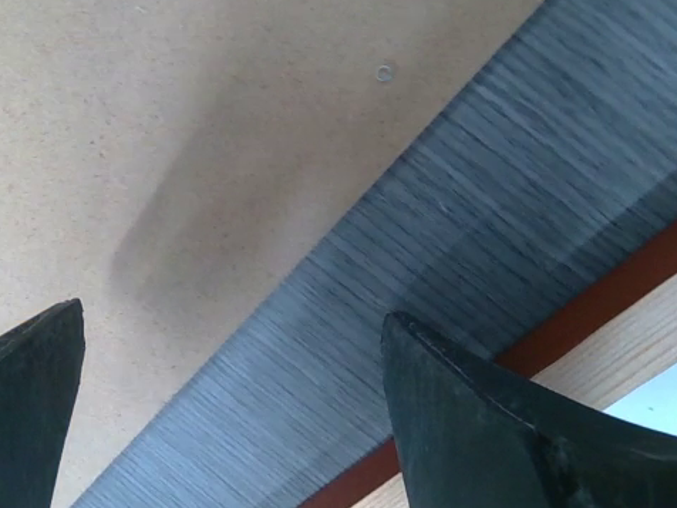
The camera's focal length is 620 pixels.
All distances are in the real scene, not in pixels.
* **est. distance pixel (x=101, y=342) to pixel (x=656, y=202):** 14cm
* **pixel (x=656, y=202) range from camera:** 14cm
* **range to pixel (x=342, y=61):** 14cm
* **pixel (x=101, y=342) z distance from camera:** 17cm
